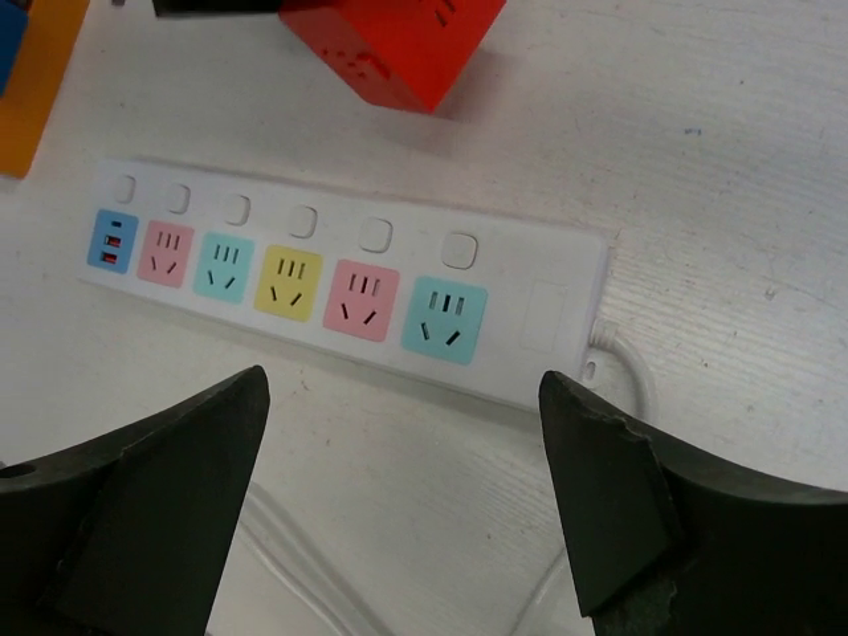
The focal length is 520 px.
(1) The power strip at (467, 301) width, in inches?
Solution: Just about 3 in.
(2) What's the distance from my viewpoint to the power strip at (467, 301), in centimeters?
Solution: It's about 23 cm away.
